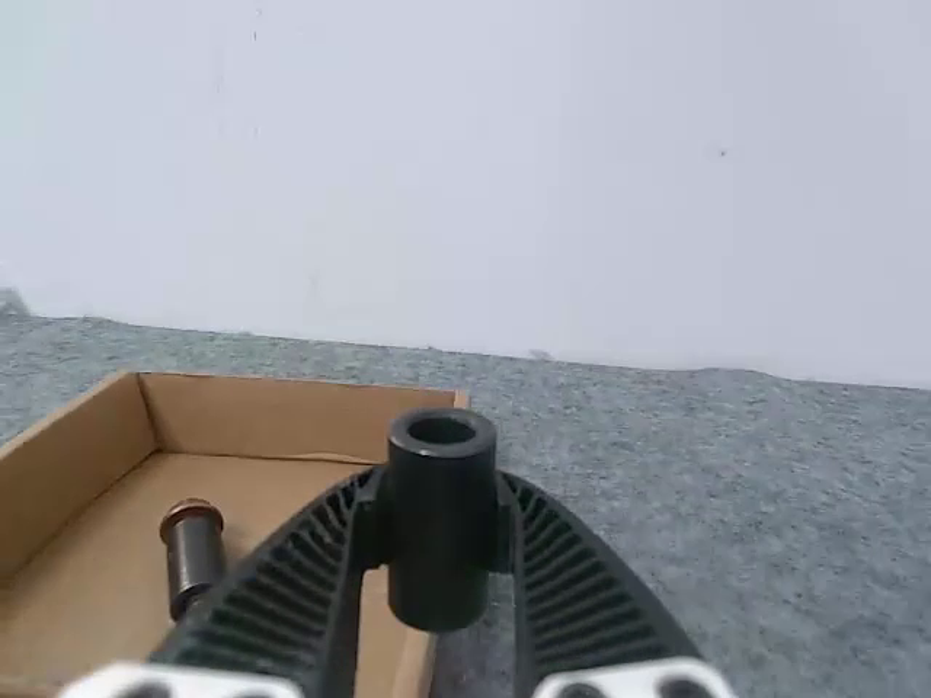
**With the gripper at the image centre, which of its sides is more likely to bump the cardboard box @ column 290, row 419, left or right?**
Left

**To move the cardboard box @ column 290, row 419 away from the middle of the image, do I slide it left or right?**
Left

